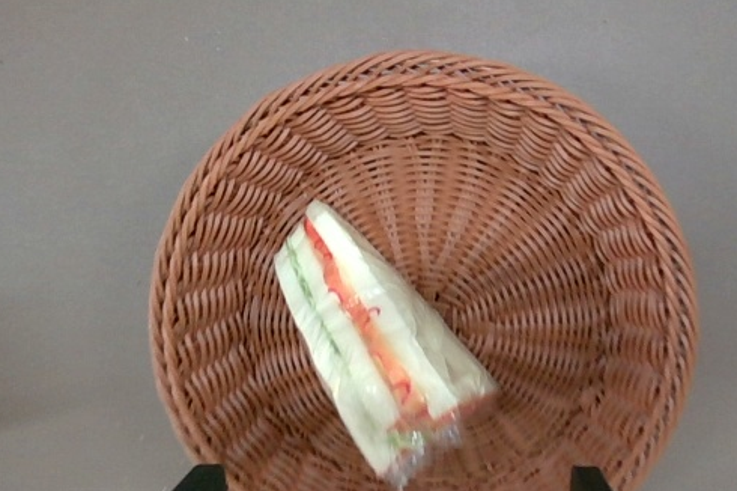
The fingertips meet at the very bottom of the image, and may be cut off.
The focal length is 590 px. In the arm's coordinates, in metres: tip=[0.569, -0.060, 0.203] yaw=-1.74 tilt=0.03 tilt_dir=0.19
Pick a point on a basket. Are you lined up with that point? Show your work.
Basket: pixel (494, 189)
Spot straight below the gripper: (418, 386)
Offset right in the picture ≈ 0.039 m
Offset up in the picture ≈ 0.084 m
Picture right, in the arm's axes = (cos(yaw), sin(yaw)) = (cos(-1.74), sin(-1.74)) = (-0.168, -0.986)
Picture up, in the arm's axes = (-sin(yaw), cos(yaw)) = (0.986, -0.168)
Move = offset right × picture right + offset up × picture up = 0.039 × (-0.168, -0.986) + 0.084 × (0.986, -0.168) = (0.076, -0.053) m
Goal = tip + move = (0.569, -0.060) + (0.076, -0.053) = (0.645, -0.113) m
Distance to move = √(0.076² + (-0.053)²) = 0.093 m
Lined up (within 0.02 m)? 0.093 ≥ 0.02, so no
